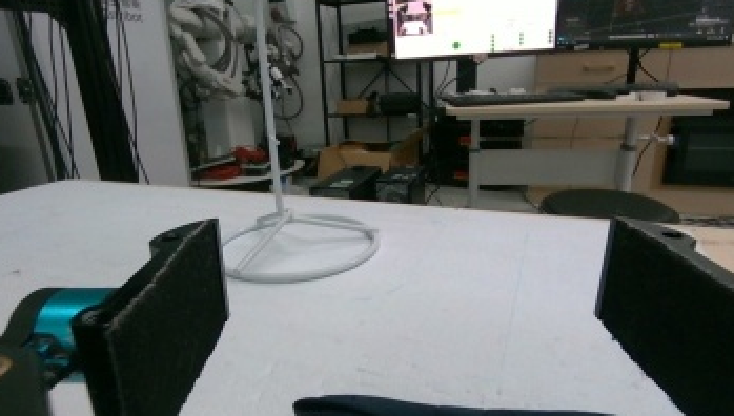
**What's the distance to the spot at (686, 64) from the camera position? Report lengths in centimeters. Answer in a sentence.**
The spot at (686, 64) is at a depth of 220.5 centimeters.

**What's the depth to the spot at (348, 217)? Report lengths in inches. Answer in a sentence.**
The spot at (348, 217) appears at a camera distance of 17.8 inches.

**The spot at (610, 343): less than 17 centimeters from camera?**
no

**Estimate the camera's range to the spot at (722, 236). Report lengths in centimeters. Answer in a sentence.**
The range from the camera to the spot at (722, 236) is 41.7 centimeters.

